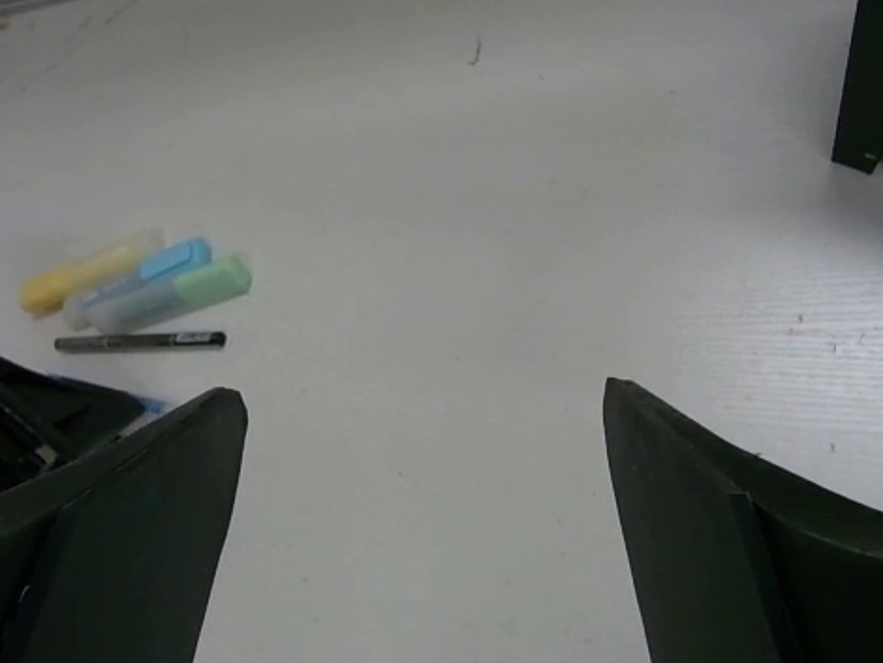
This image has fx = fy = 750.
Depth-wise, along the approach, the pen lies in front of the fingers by 209 mm.
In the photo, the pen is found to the left of the gripper.
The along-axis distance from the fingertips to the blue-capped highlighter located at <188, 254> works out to 247 mm.
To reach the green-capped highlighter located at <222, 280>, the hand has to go left.
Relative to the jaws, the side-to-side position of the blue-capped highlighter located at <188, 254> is 158 mm to the left.
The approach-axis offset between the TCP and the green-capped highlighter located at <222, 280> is 225 mm.
